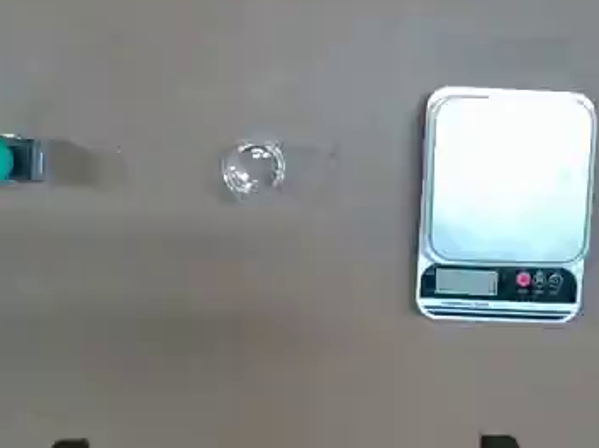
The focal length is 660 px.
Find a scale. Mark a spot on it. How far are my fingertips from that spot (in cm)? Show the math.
Where the fingertips would meet: pixel (292, 440), depth ≈ 15.6 cm
Scale: pixel (508, 155), depth ≈ 55.6 cm
Ahead = object depth − fingertip depth = 55.6 − 15.6 = 40.0 cm
Right of the fingertips ≈ 16.1 cm
Down from the fingertips ≈ -10.1 cm
Distance = √(ahead² + right² + down²) = √(40.0² + 16.1² + (-10.1)²) = 44.3 cm
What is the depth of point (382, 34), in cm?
57.4
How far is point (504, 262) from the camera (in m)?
0.568
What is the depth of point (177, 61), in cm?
57.4
